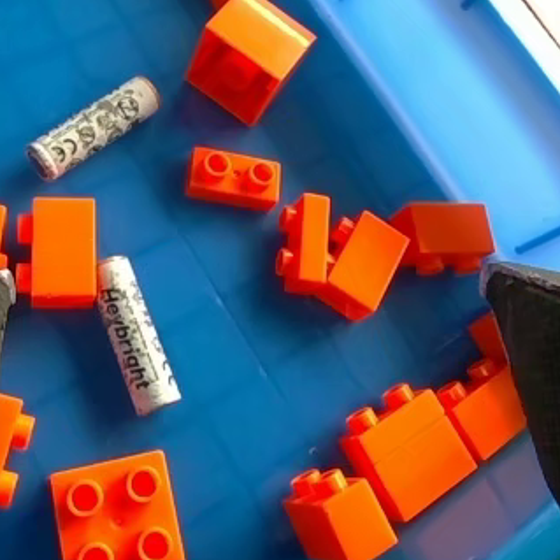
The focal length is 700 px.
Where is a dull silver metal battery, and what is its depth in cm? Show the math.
Position in the image: (125, 107)
Edges: (36, 166), (155, 86)
Span in the image = √((155 − 36)² + (166 − 86)²) = 143 px
Real span ≈ 4.8 cm
Depth = focal length × real span ÷ span in the image = 700 × 4.8 ÷ 143 = 23.5 cm
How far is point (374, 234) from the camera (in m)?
0.22
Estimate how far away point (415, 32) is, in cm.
23.9
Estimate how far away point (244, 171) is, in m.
0.22
